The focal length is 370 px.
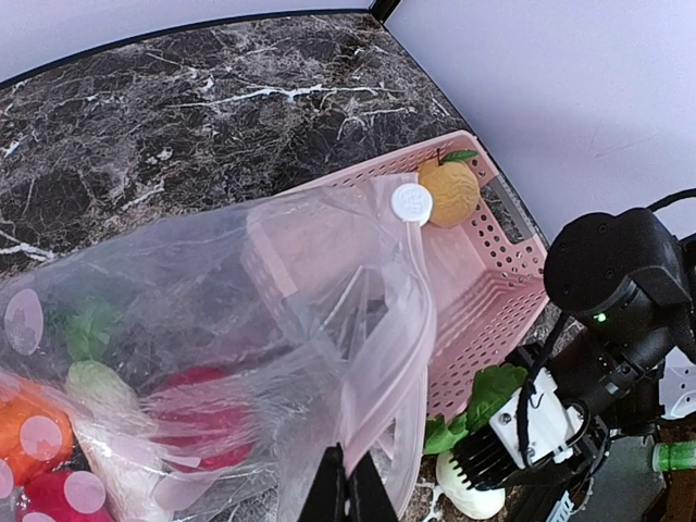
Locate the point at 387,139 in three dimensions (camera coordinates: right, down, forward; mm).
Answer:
(62, -155, 451)

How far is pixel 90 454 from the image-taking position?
183 millimetres

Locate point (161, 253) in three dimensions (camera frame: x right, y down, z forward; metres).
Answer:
(-0.147, -0.007, 0.286)

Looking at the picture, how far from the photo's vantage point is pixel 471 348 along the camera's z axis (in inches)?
14.12

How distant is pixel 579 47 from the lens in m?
0.419

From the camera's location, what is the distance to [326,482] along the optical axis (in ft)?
0.239

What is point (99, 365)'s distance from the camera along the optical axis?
0.220 meters

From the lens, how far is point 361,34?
52.4 cm

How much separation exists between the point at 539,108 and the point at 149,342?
624 mm

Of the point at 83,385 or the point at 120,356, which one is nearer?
the point at 83,385

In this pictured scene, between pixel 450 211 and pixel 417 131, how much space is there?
167 millimetres

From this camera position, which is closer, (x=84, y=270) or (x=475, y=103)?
(x=84, y=270)

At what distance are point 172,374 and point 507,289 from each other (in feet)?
1.227

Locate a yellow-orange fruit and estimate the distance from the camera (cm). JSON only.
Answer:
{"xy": [449, 193], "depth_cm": 37.3}

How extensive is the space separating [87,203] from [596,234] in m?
0.366

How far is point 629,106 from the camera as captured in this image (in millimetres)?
406

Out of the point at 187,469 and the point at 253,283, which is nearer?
the point at 187,469

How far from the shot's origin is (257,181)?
1.142 ft
